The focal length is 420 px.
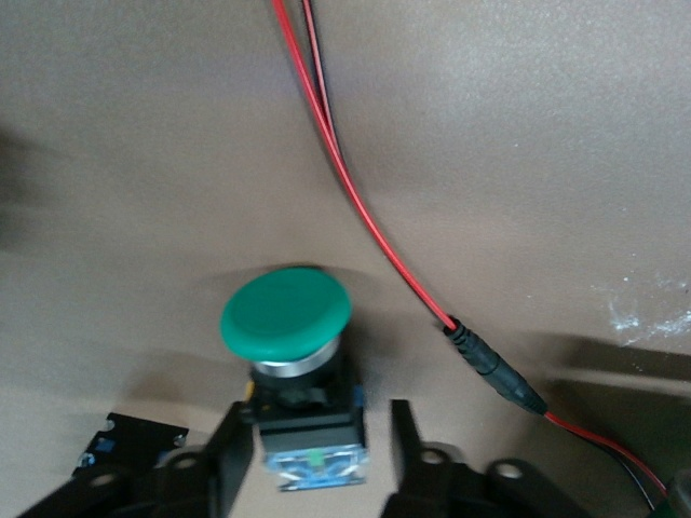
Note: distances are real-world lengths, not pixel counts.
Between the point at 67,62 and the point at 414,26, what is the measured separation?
90 mm

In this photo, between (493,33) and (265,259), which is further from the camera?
(265,259)

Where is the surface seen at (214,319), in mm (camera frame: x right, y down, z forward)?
(-48, 20, 148)

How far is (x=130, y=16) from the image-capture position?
10.3cm

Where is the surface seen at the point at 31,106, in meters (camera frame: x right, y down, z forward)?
(-0.085, -0.042, 0.112)

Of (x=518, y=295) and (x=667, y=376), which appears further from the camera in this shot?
(x=667, y=376)

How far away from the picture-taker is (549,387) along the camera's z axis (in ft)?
0.562

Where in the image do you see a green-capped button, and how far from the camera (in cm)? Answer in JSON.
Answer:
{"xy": [287, 313], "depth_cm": 12.3}

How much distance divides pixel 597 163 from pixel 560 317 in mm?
58

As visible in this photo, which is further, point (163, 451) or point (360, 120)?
point (163, 451)

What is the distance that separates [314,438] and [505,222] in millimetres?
94

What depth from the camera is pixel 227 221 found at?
0.130 metres

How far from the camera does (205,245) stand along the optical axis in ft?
0.440

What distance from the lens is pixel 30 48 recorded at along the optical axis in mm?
105

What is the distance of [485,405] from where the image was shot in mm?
175

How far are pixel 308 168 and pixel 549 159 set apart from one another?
7.2 cm

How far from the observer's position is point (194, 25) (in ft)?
0.342

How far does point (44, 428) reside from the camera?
171mm
